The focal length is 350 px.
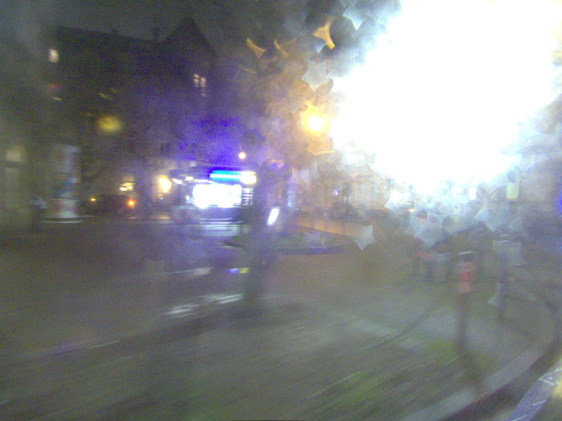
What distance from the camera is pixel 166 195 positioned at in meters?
35.5

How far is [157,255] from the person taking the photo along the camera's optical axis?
26.5 ft

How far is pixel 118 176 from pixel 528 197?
109 feet

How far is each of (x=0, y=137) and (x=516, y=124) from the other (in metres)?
26.4

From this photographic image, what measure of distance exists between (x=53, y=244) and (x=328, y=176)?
127 ft

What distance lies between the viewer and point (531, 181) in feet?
69.0

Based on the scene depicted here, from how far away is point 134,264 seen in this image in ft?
23.2

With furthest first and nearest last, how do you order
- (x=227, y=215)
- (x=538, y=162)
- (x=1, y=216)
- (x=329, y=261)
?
(x=538, y=162) > (x=227, y=215) > (x=1, y=216) > (x=329, y=261)

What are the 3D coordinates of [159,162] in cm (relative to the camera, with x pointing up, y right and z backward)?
(462, -1226, -3480)

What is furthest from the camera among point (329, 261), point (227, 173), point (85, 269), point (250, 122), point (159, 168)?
point (159, 168)

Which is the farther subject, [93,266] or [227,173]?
[227,173]

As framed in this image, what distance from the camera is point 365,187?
37574 millimetres

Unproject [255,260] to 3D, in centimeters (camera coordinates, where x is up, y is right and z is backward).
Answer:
(-111, -59, -810)

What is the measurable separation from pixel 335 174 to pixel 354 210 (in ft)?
37.4

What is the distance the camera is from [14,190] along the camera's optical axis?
9.69m

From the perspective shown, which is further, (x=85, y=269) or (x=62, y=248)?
(x=62, y=248)

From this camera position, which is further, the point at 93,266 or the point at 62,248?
the point at 62,248

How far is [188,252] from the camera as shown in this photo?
8945 millimetres

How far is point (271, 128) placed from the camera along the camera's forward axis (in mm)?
4109

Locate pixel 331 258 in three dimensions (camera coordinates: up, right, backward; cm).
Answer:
(-115, 127, -882)

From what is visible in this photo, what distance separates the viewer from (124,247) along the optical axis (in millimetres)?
9193

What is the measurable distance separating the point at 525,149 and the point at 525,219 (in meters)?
4.05

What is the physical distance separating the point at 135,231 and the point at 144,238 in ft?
7.01
